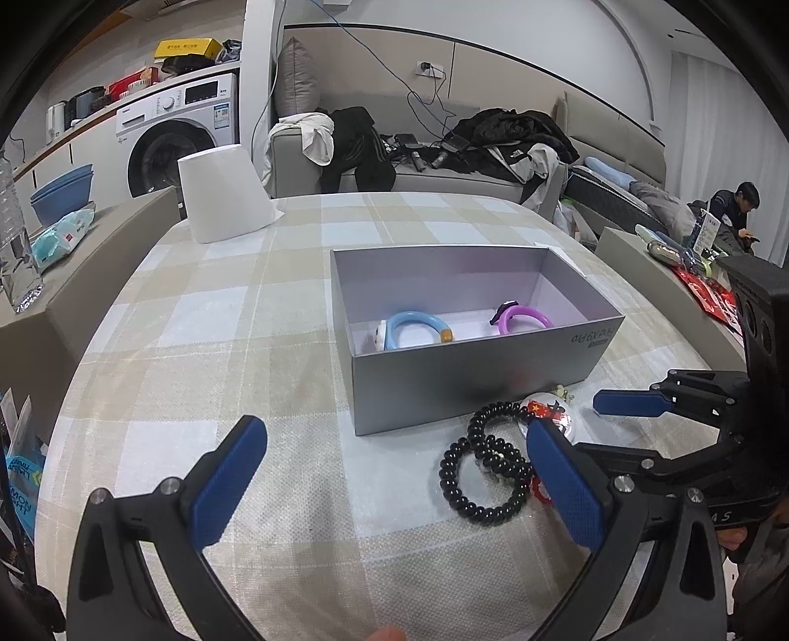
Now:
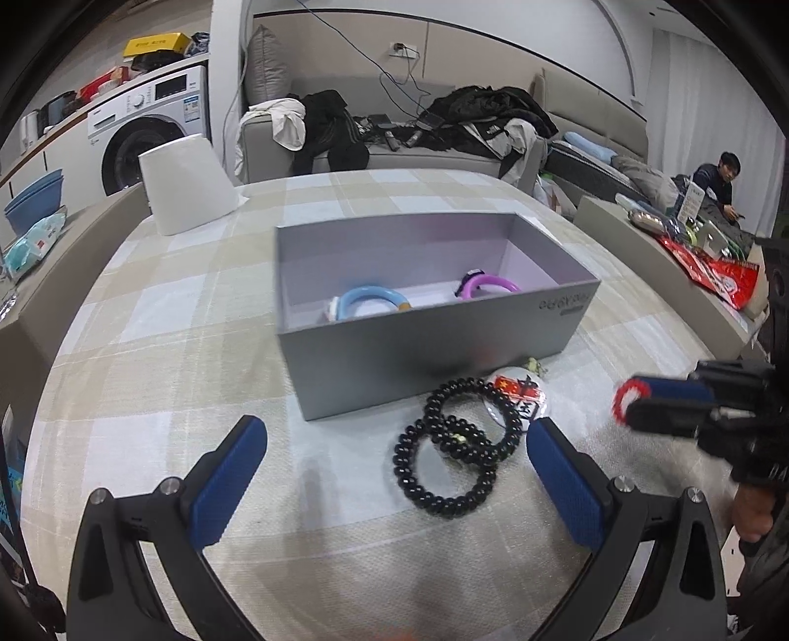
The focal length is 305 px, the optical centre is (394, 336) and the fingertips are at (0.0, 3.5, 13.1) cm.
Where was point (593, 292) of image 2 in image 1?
[618, 326]
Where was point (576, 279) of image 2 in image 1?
[603, 315]
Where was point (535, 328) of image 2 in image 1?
[565, 358]
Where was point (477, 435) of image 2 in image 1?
[513, 453]
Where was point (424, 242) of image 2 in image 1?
[463, 273]
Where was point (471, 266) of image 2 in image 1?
[507, 297]
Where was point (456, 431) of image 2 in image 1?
[496, 449]
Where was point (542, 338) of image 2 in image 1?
[570, 368]
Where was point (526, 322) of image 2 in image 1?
[557, 353]
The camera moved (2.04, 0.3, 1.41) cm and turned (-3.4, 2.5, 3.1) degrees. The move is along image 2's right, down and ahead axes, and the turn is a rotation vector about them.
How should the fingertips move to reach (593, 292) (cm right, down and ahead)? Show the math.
Match in image 1: (618, 326)
Lens distortion: too large to triangulate
Estimated depth ≈ 15.8 cm
Right of the camera ≈ 12.4 cm
Down from the camera ≈ -2.7 cm
Offset = (right, down, depth) − fingertips = (12.4, -2.7, 15.8) − (0.0, 3.5, 13.1) = (12.4, -6.2, 2.7) cm
Between the fingers? no
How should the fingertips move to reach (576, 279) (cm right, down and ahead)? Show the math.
Match in image 1: (603, 315)
Lens distortion: too large to triangulate
Estimated depth ≈ 17.3 cm
Right of the camera ≈ 12.0 cm
Down from the camera ≈ -3.7 cm
Offset = (right, down, depth) − fingertips = (12.0, -3.7, 17.3) − (0.0, 3.5, 13.1) = (12.0, -7.2, 4.2) cm
Between the fingers? no
